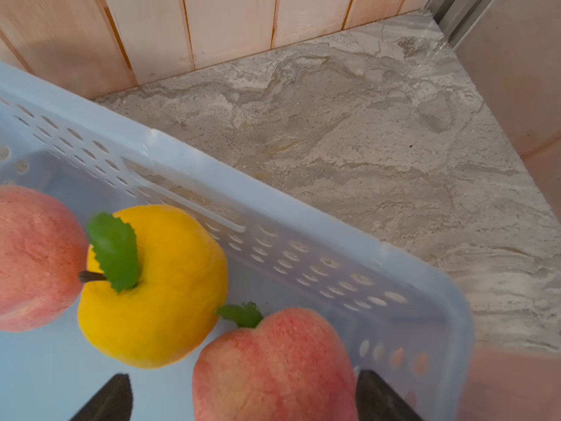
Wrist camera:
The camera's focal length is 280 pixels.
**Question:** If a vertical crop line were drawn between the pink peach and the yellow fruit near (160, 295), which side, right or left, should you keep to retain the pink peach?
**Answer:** Right

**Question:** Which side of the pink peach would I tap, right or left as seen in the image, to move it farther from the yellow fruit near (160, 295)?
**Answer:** Left

